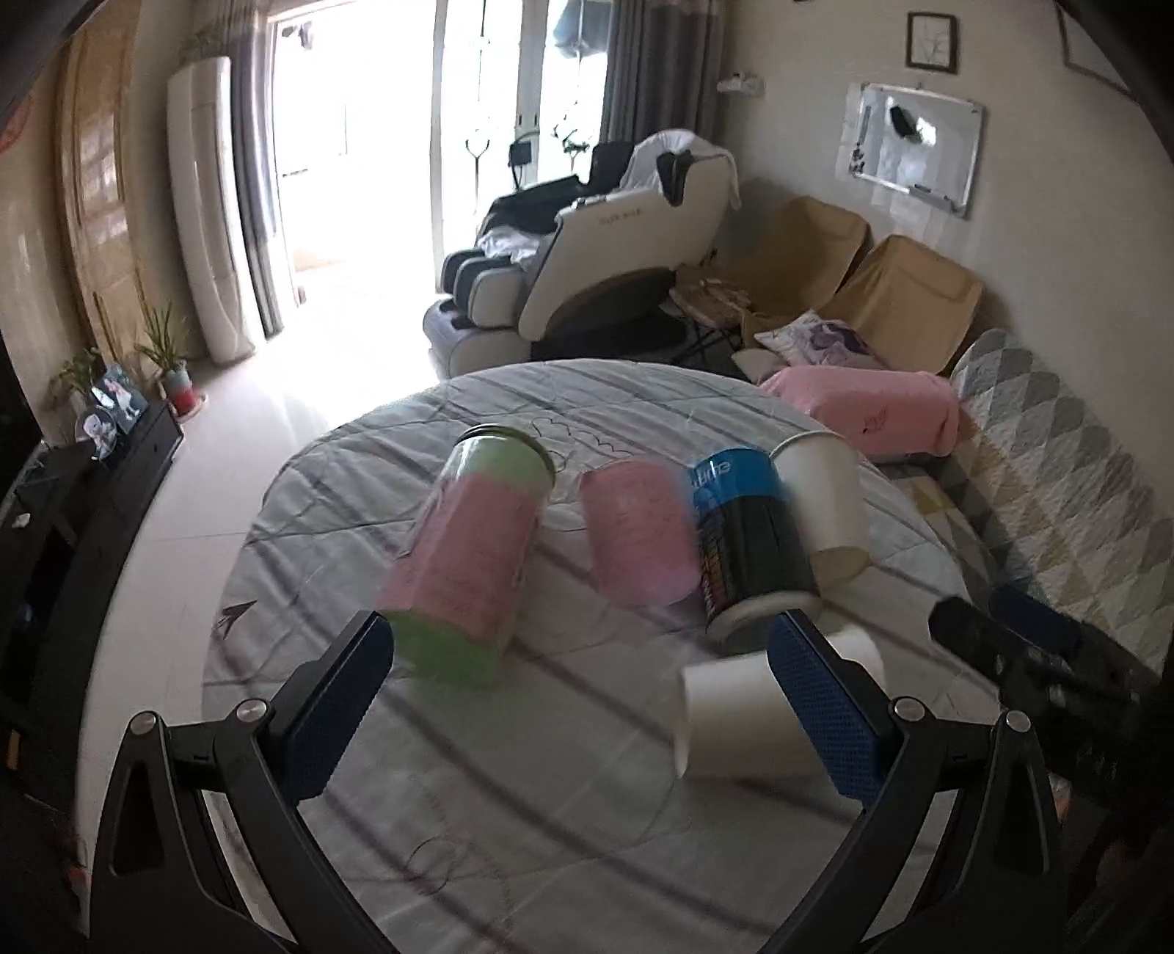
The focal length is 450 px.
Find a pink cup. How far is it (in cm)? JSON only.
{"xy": [642, 528], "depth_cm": 23.3}
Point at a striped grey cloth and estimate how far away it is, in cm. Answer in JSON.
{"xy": [523, 813], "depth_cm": 16.3}
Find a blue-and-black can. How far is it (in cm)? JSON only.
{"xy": [756, 568], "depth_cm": 21.1}
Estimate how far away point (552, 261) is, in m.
1.449
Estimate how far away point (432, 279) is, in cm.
251.7
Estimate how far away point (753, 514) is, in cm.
23.5
